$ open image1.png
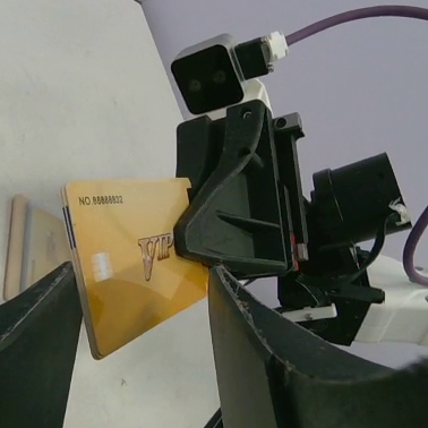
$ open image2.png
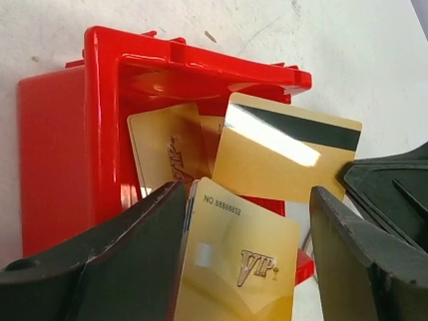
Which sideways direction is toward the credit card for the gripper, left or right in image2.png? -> right
